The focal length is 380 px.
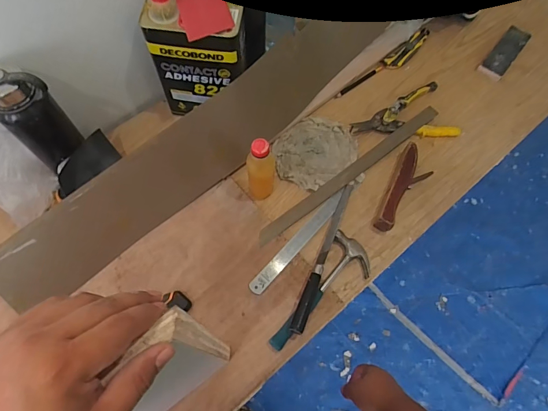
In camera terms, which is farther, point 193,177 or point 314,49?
point 314,49

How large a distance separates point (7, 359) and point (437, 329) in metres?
1.295

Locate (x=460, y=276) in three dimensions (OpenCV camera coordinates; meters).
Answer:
(0.656, 0.249, 1.326)

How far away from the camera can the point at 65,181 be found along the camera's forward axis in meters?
0.675

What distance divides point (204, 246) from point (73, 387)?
496 millimetres

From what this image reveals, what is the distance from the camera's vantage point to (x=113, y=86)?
74.4 centimetres

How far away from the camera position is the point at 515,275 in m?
1.329

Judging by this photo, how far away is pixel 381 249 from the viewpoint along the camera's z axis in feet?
2.418

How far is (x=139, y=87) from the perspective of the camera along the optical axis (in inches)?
30.75

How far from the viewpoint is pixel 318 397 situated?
3.836 feet

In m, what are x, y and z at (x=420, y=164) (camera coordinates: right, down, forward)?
(0.311, -0.088, 0.800)

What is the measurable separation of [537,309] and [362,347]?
61.6 centimetres

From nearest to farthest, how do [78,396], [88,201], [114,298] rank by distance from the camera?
1. [78,396]
2. [114,298]
3. [88,201]

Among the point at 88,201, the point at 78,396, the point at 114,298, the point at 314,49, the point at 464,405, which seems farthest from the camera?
the point at 464,405

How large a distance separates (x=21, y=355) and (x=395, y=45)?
3.113 ft

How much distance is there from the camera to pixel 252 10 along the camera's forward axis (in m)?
0.744

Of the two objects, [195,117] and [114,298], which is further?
[195,117]

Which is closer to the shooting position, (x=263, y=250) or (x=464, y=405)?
(x=263, y=250)

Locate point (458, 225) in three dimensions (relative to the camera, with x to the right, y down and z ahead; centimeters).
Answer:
(67.8, 7.6, 138.8)

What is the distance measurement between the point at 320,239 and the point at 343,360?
0.648m

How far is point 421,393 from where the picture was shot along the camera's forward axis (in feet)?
3.848

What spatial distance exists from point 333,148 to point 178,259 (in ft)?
1.280

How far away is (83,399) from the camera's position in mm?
223
